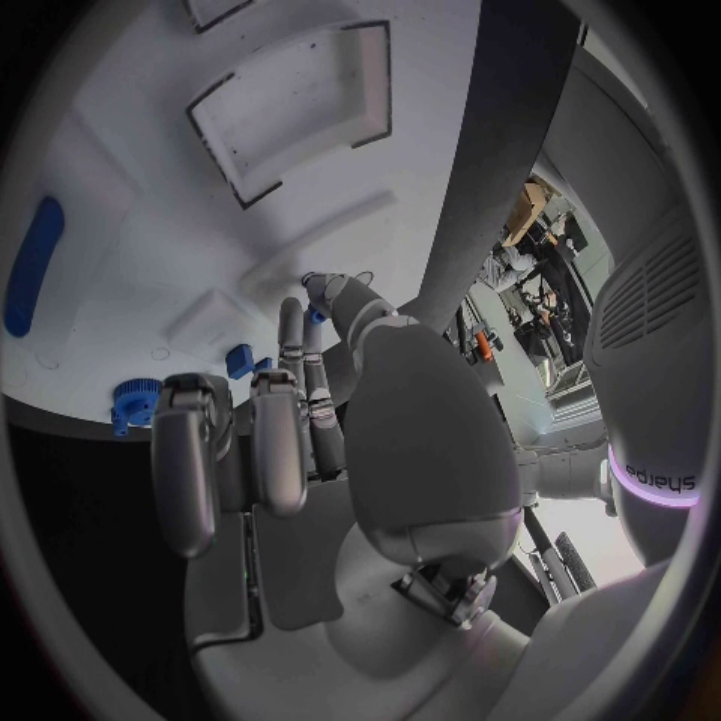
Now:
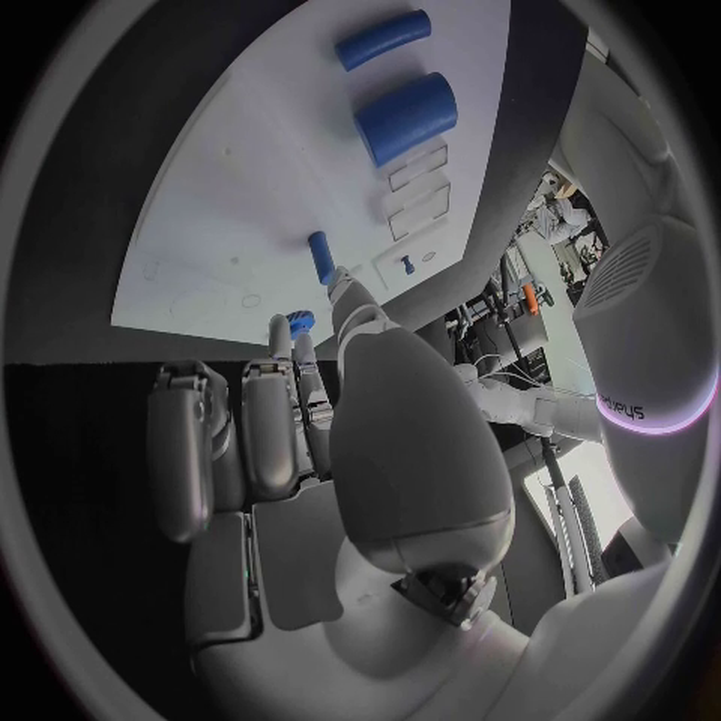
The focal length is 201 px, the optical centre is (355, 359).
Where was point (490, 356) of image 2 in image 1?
hidden
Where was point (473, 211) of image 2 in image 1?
[441, 199]
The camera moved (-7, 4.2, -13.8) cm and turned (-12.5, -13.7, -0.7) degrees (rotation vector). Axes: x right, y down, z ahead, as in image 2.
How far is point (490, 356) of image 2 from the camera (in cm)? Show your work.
In image 1: hidden, so can't triangulate
Depth by eye ≈ 135.3 cm
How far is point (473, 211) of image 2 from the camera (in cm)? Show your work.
In image 1: (441, 199)
Lens distortion: too large to triangulate
Depth by eye ≈ 22.7 cm
